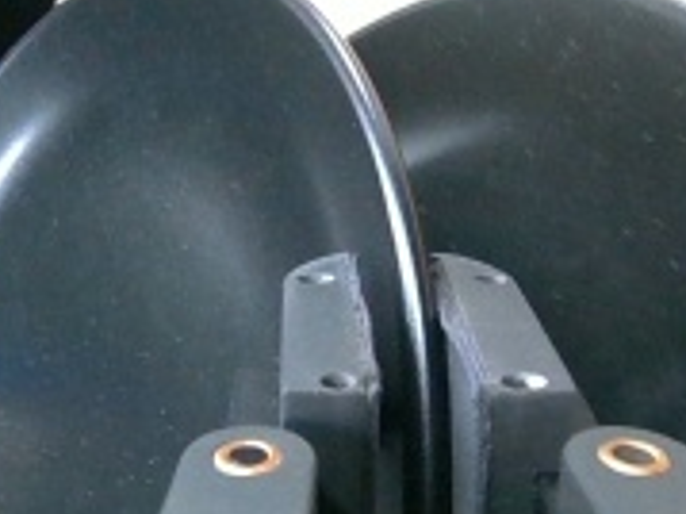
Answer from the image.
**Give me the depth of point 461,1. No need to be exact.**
Point 461,1 lies at roughly 19 cm from the camera.

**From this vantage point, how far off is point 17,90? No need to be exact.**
The camera sees point 17,90 at a depth of 21 cm.

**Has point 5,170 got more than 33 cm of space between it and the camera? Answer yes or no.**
no

